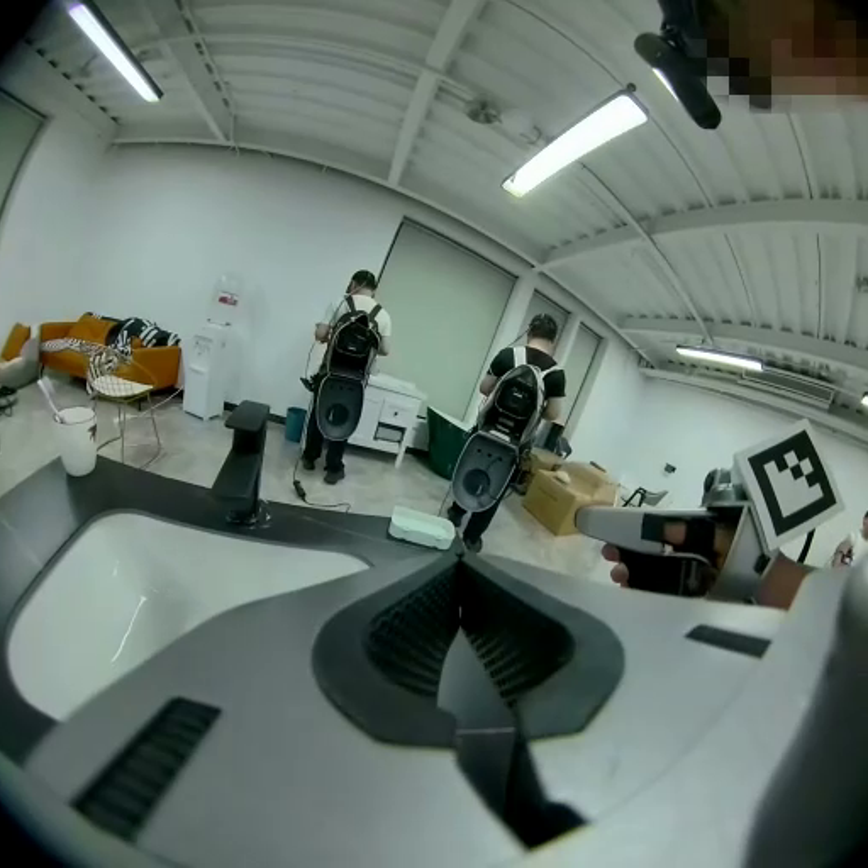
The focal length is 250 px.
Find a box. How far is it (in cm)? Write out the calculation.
Pixel: (421, 529)
Edge pixels: (391, 520), (453, 538)
Size in the image = √((453 - 391)² + (538 - 520)²) = 65 px
Actual size ≈ 12.0 cm
Depth = focal length · actual size / size in the image = 250 · 12.0 / 65 = 46.2 cm
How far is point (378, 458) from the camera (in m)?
2.58
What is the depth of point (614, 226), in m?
1.74
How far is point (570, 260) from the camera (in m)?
2.34
